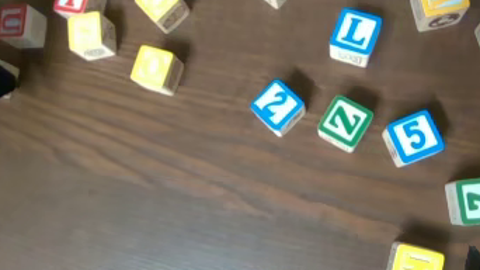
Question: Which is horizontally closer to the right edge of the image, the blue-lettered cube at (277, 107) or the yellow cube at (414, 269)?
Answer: the yellow cube

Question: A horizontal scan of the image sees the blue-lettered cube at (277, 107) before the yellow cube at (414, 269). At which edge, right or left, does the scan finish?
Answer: right

